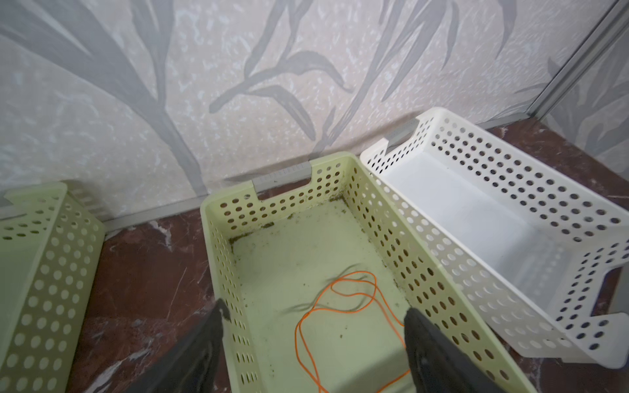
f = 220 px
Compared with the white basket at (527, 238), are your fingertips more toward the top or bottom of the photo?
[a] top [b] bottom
b
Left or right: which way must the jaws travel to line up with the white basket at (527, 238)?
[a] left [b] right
b
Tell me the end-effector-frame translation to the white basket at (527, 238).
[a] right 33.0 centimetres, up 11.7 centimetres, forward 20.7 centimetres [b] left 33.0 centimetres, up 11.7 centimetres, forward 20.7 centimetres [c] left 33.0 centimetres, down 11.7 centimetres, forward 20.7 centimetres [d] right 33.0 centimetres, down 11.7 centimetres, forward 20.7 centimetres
d
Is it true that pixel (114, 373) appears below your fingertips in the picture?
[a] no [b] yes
b
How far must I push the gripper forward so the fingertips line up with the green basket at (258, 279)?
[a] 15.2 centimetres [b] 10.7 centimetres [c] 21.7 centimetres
a
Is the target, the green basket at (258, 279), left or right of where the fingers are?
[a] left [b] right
a
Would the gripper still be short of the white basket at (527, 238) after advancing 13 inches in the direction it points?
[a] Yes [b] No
b
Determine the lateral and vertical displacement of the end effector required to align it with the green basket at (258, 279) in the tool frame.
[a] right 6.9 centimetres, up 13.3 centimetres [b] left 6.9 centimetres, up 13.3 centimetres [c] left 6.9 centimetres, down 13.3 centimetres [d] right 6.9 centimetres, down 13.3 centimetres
c
